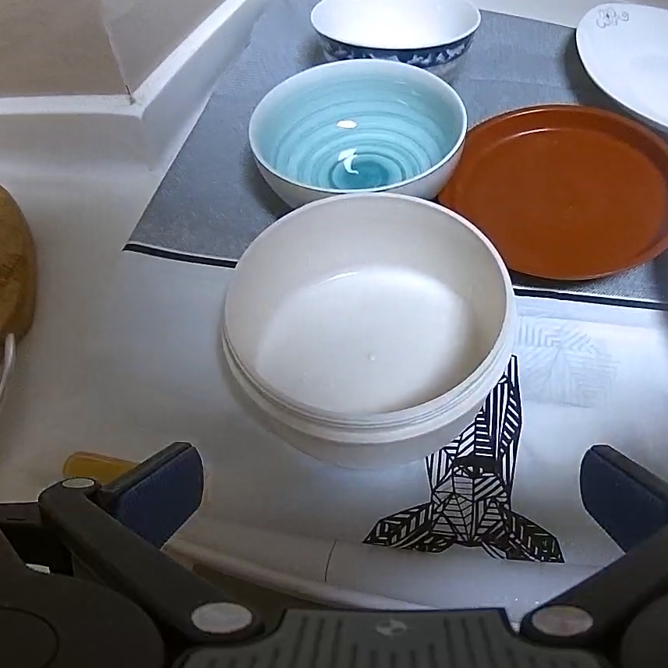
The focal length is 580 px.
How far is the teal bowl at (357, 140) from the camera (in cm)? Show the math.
True size ≈ 12.3 cm
Edges: (248, 138), (467, 124)
Size in pixels = √((467 − 248)² + (138 − 124)²) = 219 px
Distance from the camera = focal length × true size ÷ size in pixels = 580 × 12.3 ÷ 219 = 32.6 cm
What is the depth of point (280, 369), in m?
0.273
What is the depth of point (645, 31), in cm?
44.9
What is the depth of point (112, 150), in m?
0.358
